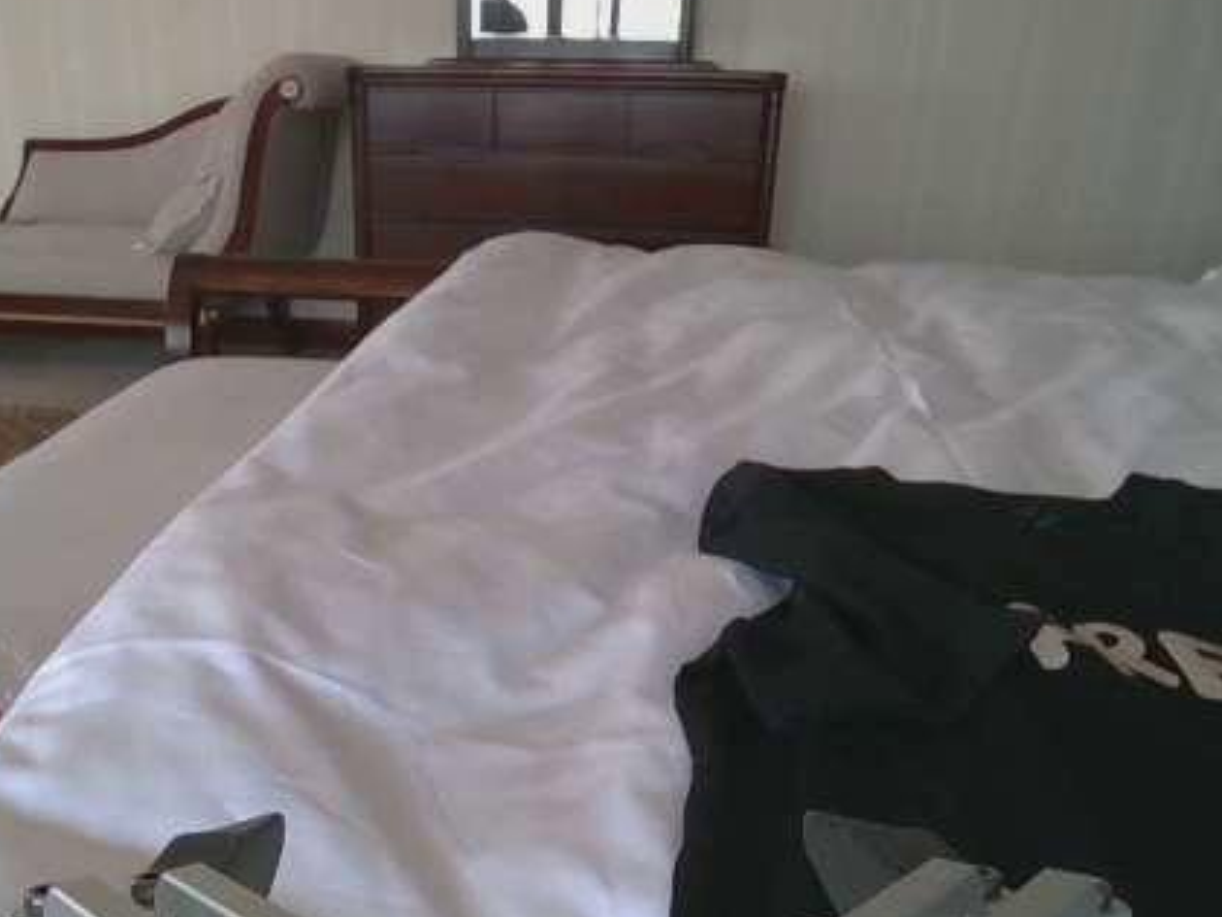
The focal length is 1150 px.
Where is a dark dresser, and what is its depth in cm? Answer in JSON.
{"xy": [627, 152], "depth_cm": 305.9}
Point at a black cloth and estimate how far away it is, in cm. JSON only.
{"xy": [1141, 688], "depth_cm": 50.1}
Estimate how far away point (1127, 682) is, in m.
0.504
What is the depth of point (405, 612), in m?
0.513
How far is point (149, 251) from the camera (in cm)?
312.3
